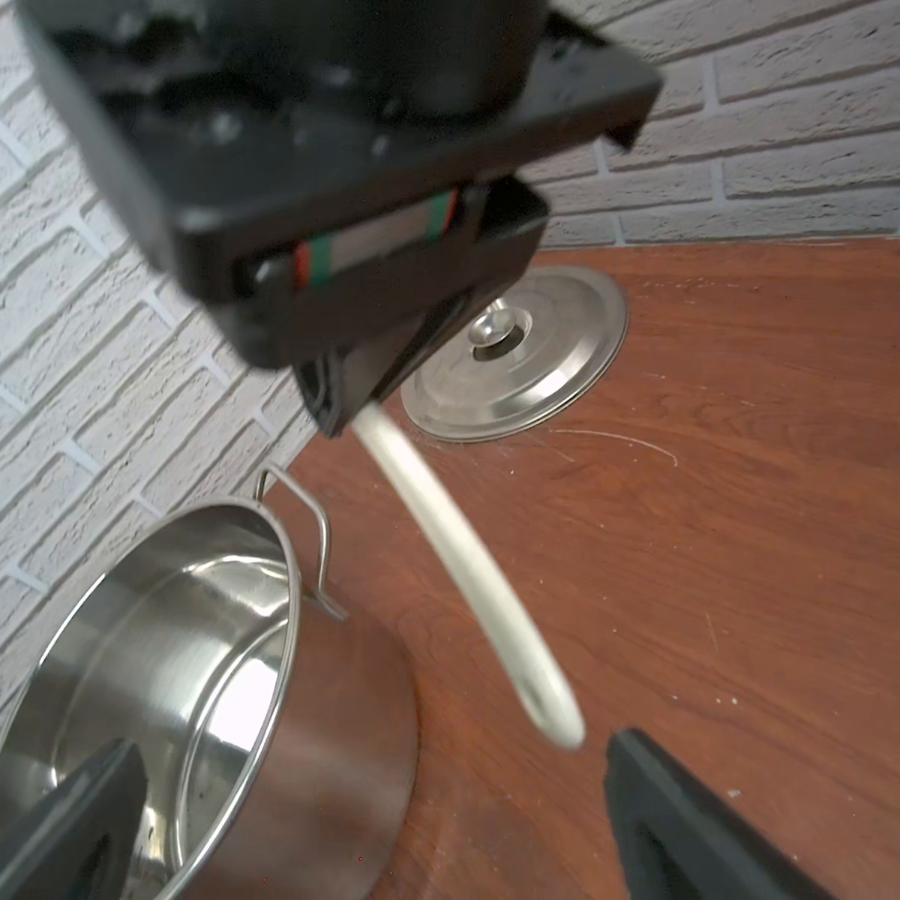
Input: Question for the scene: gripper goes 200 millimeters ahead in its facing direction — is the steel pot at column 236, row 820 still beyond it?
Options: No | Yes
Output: No
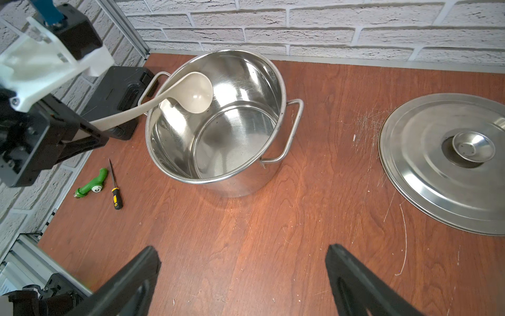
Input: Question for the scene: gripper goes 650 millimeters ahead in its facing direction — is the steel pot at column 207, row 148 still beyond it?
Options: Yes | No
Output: No
